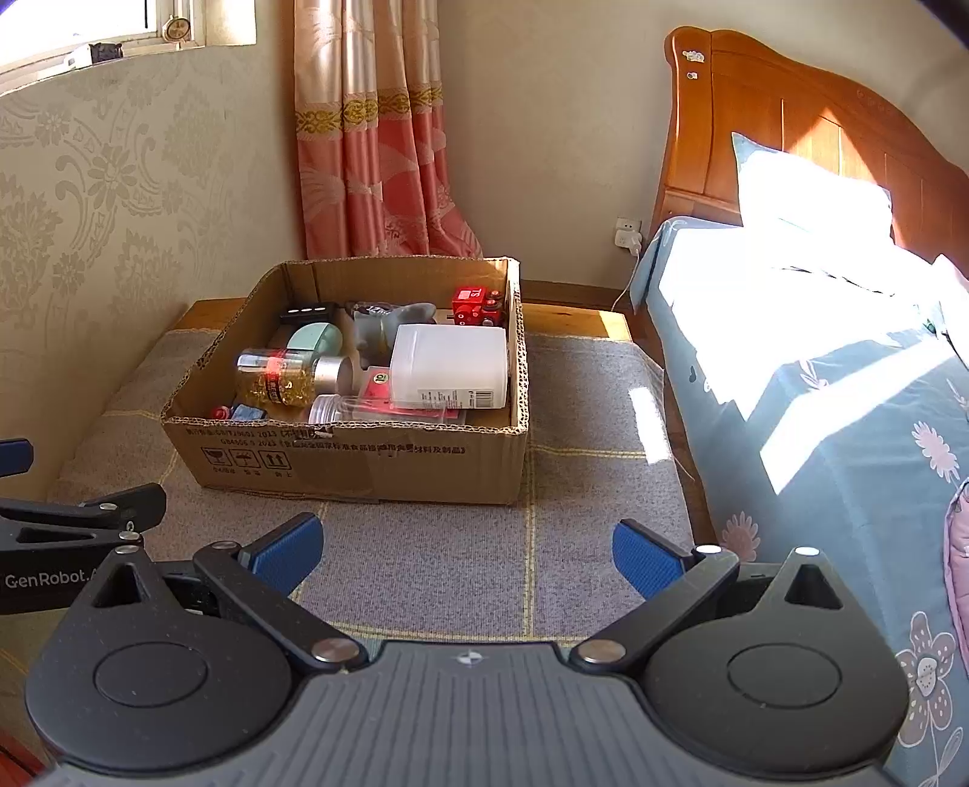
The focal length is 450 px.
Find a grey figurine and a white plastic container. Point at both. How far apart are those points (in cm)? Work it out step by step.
Grey figurine: pixel (375, 332), depth ≈ 37.7 cm
White plastic container: pixel (439, 364), depth ≈ 31.8 cm
Offset across the image ≈ 6.9 cm
Depth offset = 37.7 - 31.8 = 5.9 cm
Straight-line distance = √(offset across the image² + depth offset²) = √(6.9² + 5.9²) = 9.1 cm
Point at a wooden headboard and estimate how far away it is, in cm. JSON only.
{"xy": [731, 83], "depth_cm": 86.5}
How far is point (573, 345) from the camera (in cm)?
45.4
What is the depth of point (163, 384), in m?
0.391
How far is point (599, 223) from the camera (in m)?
1.368
